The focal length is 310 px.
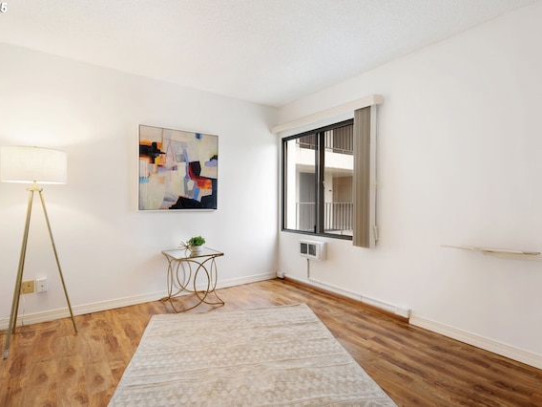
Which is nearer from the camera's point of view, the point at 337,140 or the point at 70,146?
the point at 70,146

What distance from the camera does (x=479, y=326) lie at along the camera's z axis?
252 cm

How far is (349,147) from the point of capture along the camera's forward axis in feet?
12.6

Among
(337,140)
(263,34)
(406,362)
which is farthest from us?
(337,140)

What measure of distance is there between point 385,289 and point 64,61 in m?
4.04

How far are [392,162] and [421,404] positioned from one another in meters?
2.15

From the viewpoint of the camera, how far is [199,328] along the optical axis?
9.21 ft

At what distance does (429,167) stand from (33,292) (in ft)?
13.0

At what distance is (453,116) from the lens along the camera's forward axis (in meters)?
2.70

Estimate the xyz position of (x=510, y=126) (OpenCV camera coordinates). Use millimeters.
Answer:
(1844, -593, 2365)

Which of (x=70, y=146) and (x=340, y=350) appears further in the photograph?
(x=70, y=146)

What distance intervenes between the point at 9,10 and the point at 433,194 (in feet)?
12.5

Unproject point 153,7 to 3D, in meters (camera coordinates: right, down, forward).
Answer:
(-0.88, -1.46, 2.27)

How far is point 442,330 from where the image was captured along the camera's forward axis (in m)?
2.73

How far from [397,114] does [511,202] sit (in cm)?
131

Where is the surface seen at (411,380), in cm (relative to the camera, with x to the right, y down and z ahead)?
(93, 117, 203)

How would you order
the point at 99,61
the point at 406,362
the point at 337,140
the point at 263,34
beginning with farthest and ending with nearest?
the point at 337,140 > the point at 99,61 > the point at 263,34 > the point at 406,362

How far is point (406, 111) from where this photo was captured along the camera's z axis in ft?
9.99

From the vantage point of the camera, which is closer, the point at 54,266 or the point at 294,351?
the point at 294,351

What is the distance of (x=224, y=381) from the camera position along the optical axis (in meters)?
1.97

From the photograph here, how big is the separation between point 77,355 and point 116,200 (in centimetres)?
161

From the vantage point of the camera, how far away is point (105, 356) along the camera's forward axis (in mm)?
2311

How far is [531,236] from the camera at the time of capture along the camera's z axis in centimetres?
226
